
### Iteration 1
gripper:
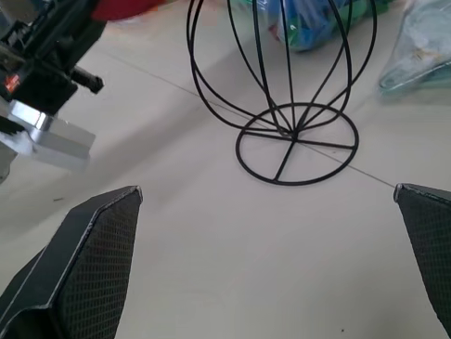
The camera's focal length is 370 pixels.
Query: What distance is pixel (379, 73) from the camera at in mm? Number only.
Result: 444

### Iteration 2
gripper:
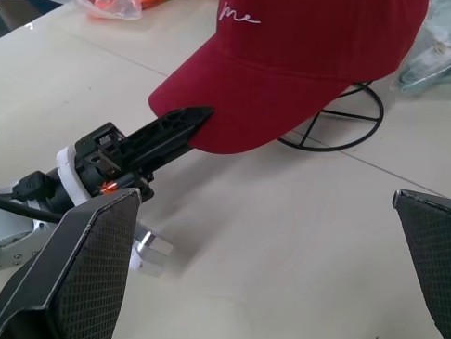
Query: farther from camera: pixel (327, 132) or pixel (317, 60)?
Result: pixel (327, 132)

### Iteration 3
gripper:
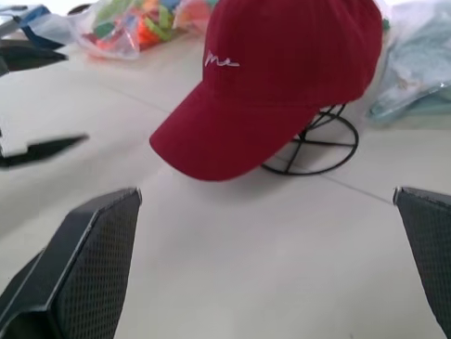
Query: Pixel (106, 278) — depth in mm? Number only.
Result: 72
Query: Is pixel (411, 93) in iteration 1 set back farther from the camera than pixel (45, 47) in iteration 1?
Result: yes
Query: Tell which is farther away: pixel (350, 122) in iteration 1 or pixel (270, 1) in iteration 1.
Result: pixel (270, 1) in iteration 1
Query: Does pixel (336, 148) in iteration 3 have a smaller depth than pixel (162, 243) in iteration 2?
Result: no
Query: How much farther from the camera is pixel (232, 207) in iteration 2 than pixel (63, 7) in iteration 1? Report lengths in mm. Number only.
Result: 107
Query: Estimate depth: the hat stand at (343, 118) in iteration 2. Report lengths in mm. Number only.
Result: 393
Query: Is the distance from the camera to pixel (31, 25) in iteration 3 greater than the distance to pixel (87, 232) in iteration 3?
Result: yes
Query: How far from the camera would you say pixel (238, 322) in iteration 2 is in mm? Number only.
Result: 265
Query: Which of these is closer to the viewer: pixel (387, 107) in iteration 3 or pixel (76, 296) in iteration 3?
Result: pixel (76, 296) in iteration 3
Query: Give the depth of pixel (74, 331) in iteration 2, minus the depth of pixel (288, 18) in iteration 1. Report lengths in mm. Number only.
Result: -411
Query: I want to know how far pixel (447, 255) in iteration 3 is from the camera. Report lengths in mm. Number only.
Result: 80
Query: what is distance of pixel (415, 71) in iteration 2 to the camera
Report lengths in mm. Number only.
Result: 386
